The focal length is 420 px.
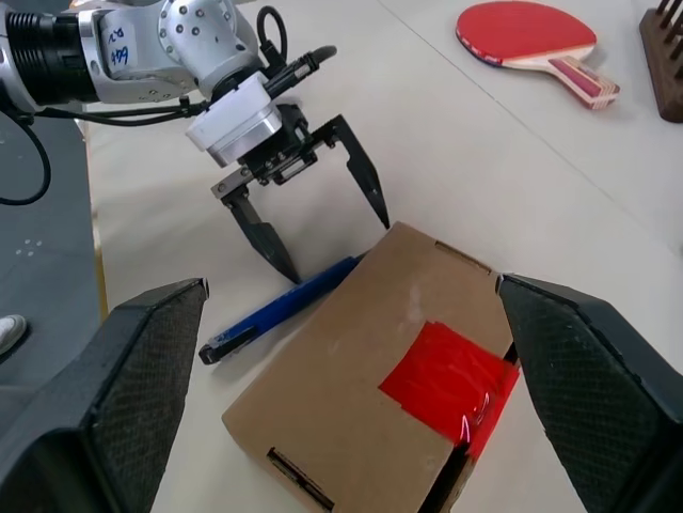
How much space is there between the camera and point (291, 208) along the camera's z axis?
0.33m

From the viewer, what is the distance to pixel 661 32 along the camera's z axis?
468 millimetres

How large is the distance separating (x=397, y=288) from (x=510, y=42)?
402mm

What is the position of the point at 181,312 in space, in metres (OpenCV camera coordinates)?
(-0.030, 0.011, 0.081)

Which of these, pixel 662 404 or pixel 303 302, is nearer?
pixel 662 404

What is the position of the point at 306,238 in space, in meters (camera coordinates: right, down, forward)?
(-0.022, -0.013, 0.314)

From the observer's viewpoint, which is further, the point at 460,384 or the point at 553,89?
the point at 553,89

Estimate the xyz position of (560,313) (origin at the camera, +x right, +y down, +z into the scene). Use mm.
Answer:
(41, 10, 76)

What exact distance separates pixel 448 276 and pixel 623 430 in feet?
0.54

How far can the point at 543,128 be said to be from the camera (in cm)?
39.6

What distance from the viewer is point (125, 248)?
1.032 feet

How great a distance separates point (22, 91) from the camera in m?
0.25

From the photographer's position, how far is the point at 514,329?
0.318 ft

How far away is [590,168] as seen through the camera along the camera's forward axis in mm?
362

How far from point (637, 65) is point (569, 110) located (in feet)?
0.42

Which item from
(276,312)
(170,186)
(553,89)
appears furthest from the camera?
(553,89)

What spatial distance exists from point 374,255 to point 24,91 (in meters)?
0.23

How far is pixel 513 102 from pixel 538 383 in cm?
40.6

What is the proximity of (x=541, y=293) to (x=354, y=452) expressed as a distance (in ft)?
0.39

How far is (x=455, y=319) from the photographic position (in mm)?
207

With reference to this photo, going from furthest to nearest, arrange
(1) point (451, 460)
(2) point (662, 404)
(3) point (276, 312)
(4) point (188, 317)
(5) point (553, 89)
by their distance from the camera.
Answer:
(5) point (553, 89)
(3) point (276, 312)
(1) point (451, 460)
(4) point (188, 317)
(2) point (662, 404)

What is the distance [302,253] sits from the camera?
306mm

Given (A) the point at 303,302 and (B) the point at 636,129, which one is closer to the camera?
(A) the point at 303,302
